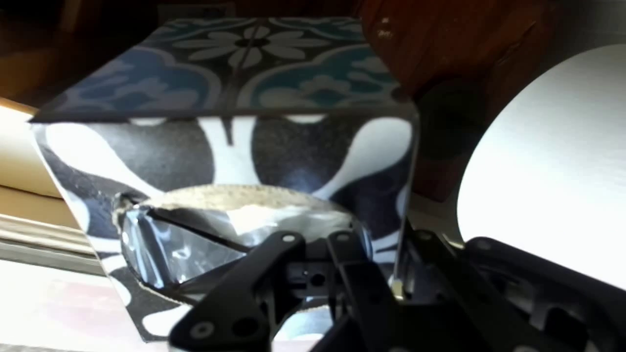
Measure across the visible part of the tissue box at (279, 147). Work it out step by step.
Real size ~ 12.2 cm
Endpoints: (70, 208), (414, 109)
Apparent size = sqrt((414 - 70)**2 + (208 - 109)**2) = 358 px
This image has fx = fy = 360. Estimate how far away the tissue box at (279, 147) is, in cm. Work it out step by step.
Depth = focal length * real size / apparent size = 360 * 12.2 / 358 = 12.3 cm
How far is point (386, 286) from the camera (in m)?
0.094
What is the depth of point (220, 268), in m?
0.146
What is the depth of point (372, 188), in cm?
12.0
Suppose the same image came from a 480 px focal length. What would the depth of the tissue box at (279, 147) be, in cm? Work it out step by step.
Depth = focal length * real size / apparent size = 480 * 12.2 / 358 = 16.4 cm
